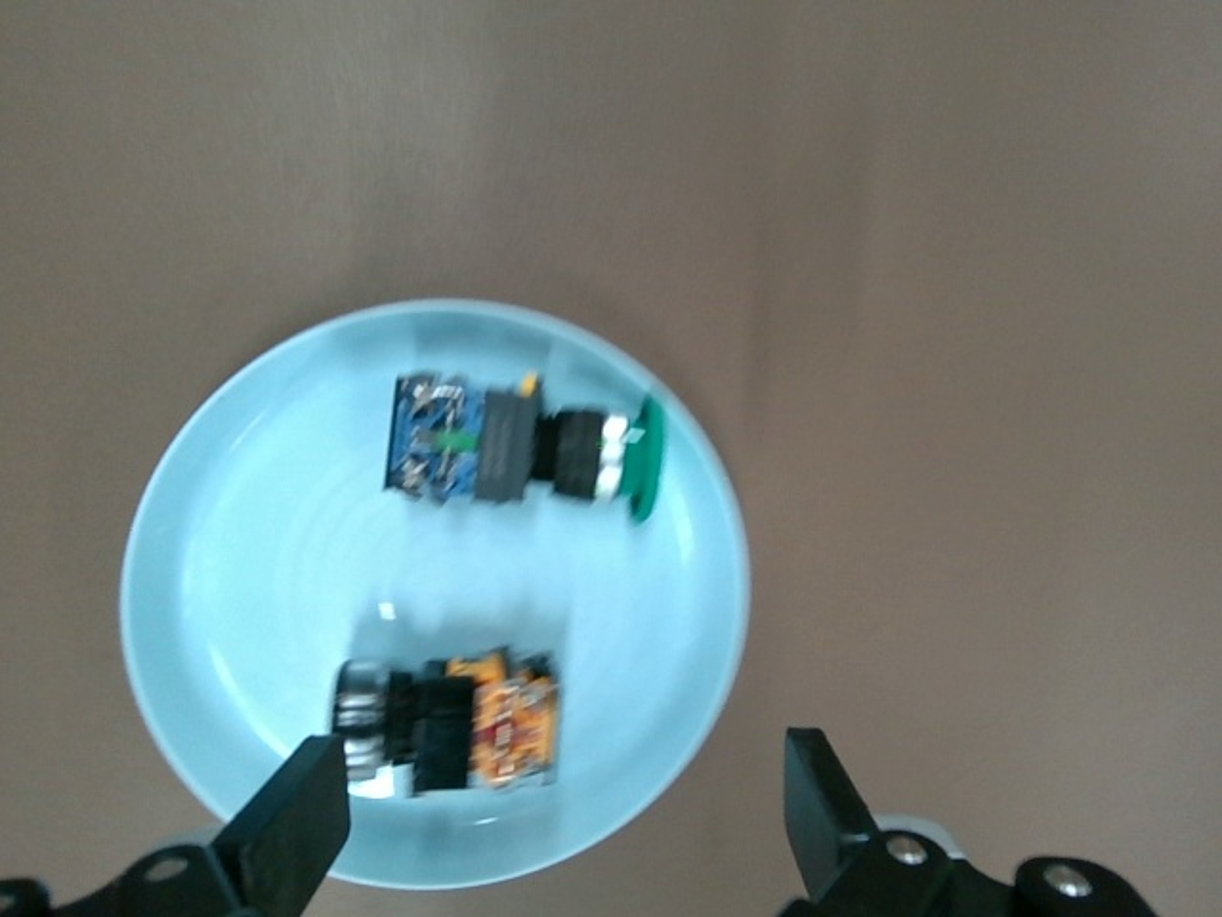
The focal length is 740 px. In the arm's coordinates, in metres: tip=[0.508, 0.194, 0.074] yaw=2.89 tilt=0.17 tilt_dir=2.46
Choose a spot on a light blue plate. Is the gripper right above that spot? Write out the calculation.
Light blue plate: pixel (273, 564)
Going straight down, the gripper lands at: (548, 615)
Offset right in the picture: about -0.084 m
Offset up in the picture: about 0.023 m
Picture right, in the arm's axes = (cos(yaw), sin(yaw)) = (cos(2.89), sin(2.89)) = (-0.969, 0.249)
Picture up, in the arm's axes = (-sin(yaw), cos(yaw)) = (-0.249, -0.969)
Move = offset right * picture right + offset up * picture up = -0.084 * (-0.969, 0.249) + 0.023 * (-0.249, -0.969) = (0.076, -0.043) m
Target = tip + move = (0.508, 0.194) + (0.076, -0.043) = (0.584, 0.151) m
Length of the move = sqrt(0.076^2 + (-0.043)^2) = 0.087 m
Lined up (within 0.02 m)? 0.087 >= 0.02, so no
